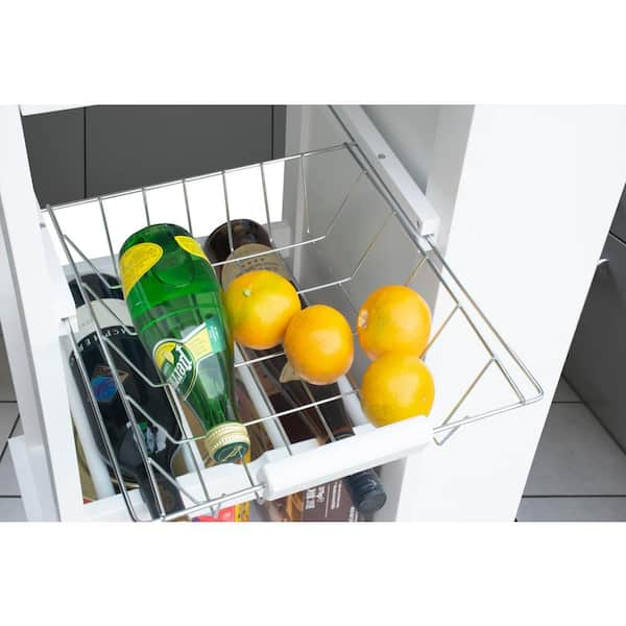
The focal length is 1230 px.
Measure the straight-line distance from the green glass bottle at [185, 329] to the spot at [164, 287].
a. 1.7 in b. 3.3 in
a
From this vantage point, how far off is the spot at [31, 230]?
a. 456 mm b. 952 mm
b
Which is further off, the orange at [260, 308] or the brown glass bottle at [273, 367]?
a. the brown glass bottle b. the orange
a
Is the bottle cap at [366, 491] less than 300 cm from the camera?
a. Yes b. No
a
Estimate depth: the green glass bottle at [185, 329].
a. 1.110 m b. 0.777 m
a
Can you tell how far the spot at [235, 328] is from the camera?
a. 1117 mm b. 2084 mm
a
